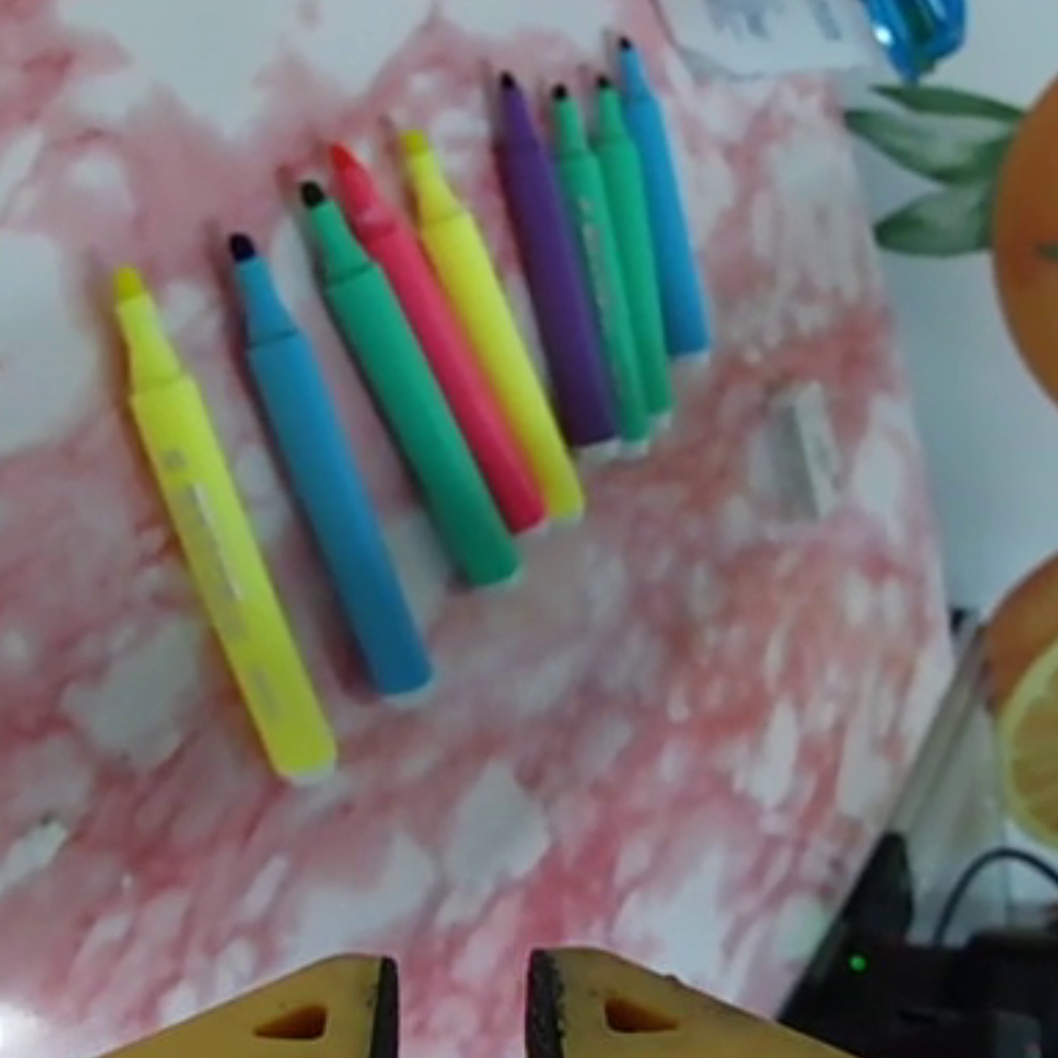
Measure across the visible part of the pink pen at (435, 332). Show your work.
Real size ~ 11.7 cm
Edges: (340, 148), (535, 523)
Apparent size = sqrt((535 - 340)**2 + (523 - 148)**2) = 423 px
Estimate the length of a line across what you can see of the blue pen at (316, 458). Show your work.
Real size ~ 11.9 cm
Edges: (231, 239), (407, 692)
Apparent size = sqrt((407 - 231)**2 + (692 - 239)**2) = 486 px
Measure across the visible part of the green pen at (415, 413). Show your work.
Real size ~ 11.8 cm
Edges: (304, 186), (497, 581)
Apparent size = sqrt((497 - 304)**2 + (581 - 186)**2) = 440 px
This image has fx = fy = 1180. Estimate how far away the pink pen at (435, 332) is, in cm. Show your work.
Distance from the camera = focal length * real size / apparent size = 1180 * 11.7 / 423 = 32.6 cm
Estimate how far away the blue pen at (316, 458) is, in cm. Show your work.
Distance from the camera = focal length * real size / apparent size = 1180 * 11.9 / 486 = 28.9 cm
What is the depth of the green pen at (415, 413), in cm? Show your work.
Distance from the camera = focal length * real size / apparent size = 1180 * 11.8 / 440 = 31.6 cm
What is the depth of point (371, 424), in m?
0.31
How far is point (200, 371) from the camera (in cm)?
26.4
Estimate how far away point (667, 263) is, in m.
0.41
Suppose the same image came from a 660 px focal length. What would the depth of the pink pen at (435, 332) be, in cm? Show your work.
Distance from the camera = focal length * real size / apparent size = 660 * 11.7 / 423 = 18.3 cm
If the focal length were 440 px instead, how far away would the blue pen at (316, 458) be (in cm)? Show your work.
Distance from the camera = focal length * real size / apparent size = 440 * 11.9 / 486 = 10.8 cm
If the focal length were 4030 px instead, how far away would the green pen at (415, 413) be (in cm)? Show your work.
Distance from the camera = focal length * real size / apparent size = 4030 * 11.8 / 440 = 108.1 cm
